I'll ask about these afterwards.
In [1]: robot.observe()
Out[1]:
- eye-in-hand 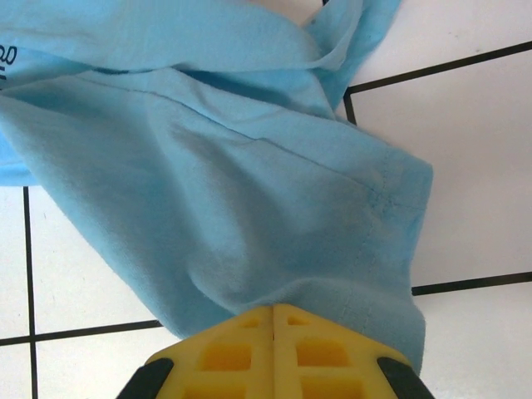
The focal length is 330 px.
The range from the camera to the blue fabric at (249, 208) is 15.0 centimetres.
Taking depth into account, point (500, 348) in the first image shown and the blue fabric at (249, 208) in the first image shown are 12.2 centimetres apart.
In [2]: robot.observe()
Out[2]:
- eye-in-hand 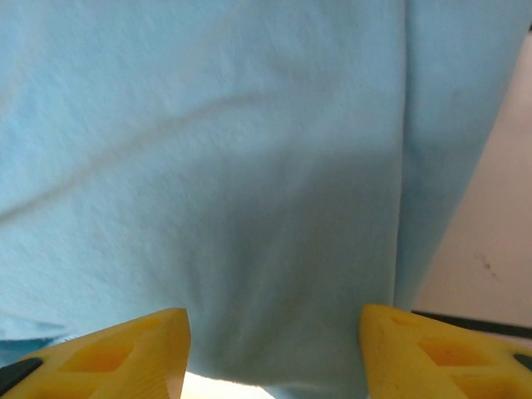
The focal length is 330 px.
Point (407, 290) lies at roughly 10.9 centimetres from the camera.
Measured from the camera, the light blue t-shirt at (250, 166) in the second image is 10.4 centimetres away.
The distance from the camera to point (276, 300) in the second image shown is 10.3 centimetres.
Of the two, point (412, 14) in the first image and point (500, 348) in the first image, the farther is point (412, 14) in the first image.
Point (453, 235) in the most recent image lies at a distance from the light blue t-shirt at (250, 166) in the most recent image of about 7.2 centimetres.
